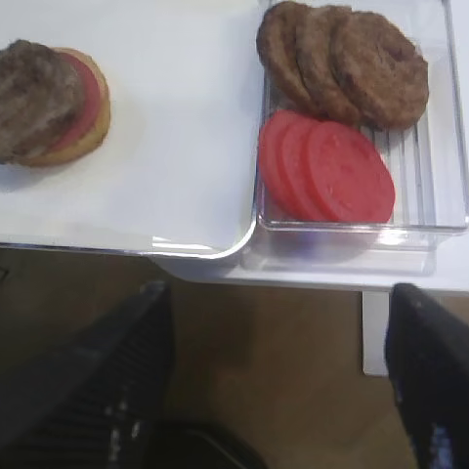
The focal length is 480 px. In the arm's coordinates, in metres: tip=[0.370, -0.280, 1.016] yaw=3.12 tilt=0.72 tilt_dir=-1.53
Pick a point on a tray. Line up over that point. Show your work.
Tray: pixel (424, 156)
Spot straight below the gripper: (302, 380)
Offset right in the image ≈ 0.098 m
Offset up in the image ≈ 0.149 m
Image right, in the arm's axes = (cos(yaw), sin(yaw)) = (cos(3.12), sin(3.12)) = (-1.000, 0.022)
Image up, in the arm's axes = (-sin(yaw), cos(yaw)) = (-0.022, -1.000)
Move = offset right * image right + offset up * image up = 0.098 * (-1.000, 0.022) + 0.149 * (-0.022, -1.000) = (-0.101, -0.147) m
Target = tip + move = (0.370, -0.280) + (-0.101, -0.147) = (0.269, -0.427) m
Distance to move = sqrt((-0.101)^2 + (-0.147)^2) = 0.178 m
Lined up before moving (within 0.02 m)? 0.178 >= 0.02, so no
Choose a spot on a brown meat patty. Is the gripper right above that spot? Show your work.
Brown meat patty: pixel (379, 68)
Spot straight below the gripper: (302, 380)
Offset right in the image ≈ 0.060 m
Offset up in the image ≈ 0.194 m
Image right, in the arm's axes = (cos(yaw), sin(yaw)) = (cos(3.12), sin(3.12)) = (-1.000, 0.022)
Image up, in the arm's axes = (-sin(yaw), cos(yaw)) = (-0.022, -1.000)
Move = offset right * image right + offset up * image up = 0.060 * (-1.000, 0.022) + 0.194 * (-0.022, -1.000) = (-0.064, -0.193) m
Target = tip + move = (0.370, -0.280) + (-0.064, -0.193) = (0.306, -0.473) m
Distance to move = sqrt((-0.064)^2 + (-0.193)^2) = 0.203 m
Lined up (within 0.02 m)? 0.203 >= 0.02, so no
